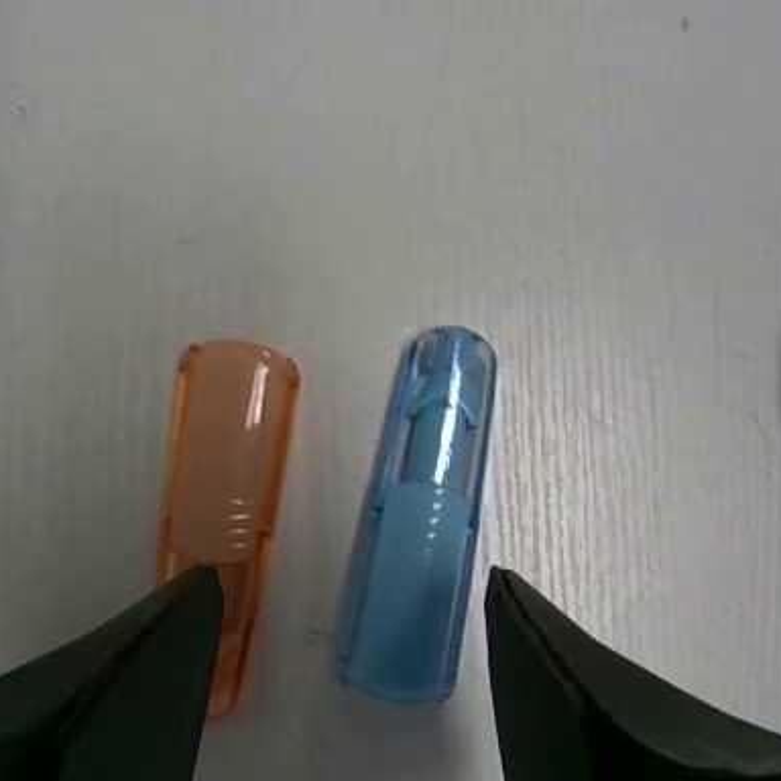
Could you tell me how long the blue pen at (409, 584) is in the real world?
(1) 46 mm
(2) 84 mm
(2)
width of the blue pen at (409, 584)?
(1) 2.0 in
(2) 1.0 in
(2)
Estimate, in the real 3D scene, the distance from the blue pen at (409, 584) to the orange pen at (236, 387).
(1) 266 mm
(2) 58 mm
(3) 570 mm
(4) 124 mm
(2)
